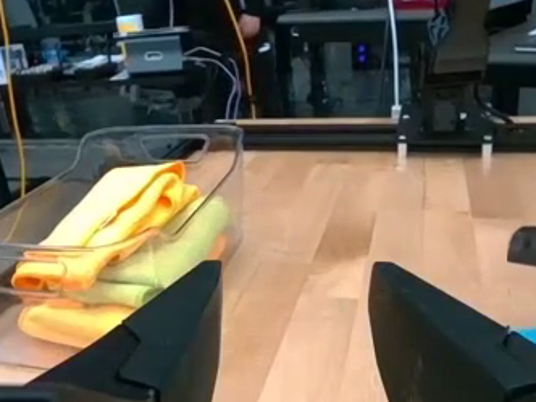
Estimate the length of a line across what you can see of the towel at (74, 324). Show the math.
Physical span ≈ 3.2 cm
Edges: (72, 345), (77, 302)
Span in pixels = √((77 - 72)² + (345 - 302)²) = 43 px
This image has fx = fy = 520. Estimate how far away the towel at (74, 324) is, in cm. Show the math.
Depth = focal length · physical span / span in pixels = 520 · 3.2 / 43 = 38.7 cm
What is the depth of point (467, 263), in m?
0.42
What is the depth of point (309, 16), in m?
1.46
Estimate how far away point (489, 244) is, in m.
0.45
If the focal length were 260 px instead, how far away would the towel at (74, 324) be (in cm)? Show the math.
Depth = focal length · physical span / span in pixels = 260 · 3.2 / 43 = 19.3 cm
